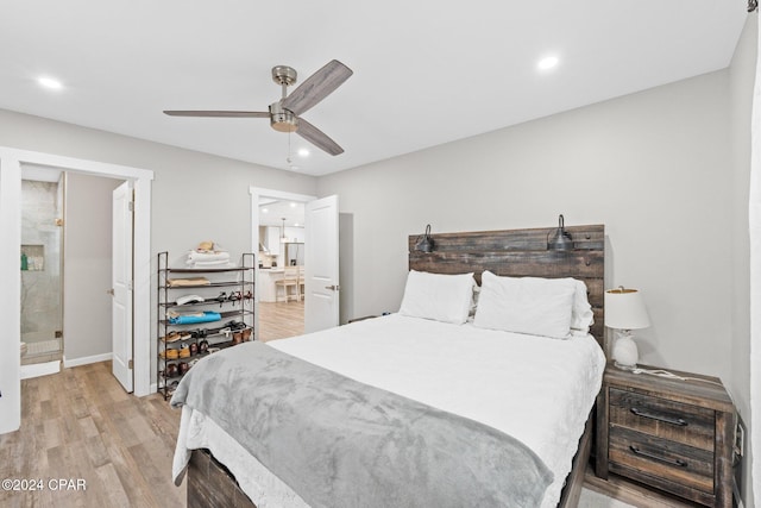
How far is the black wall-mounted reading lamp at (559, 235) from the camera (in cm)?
260.9
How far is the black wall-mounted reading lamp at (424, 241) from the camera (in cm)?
354.5
